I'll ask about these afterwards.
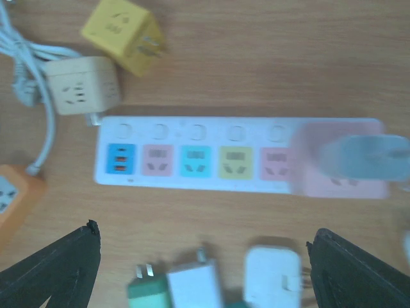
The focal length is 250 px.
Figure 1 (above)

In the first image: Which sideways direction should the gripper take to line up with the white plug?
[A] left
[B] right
A
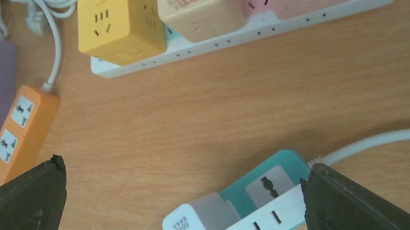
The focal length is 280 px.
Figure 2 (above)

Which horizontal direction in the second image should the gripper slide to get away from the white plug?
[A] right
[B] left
B
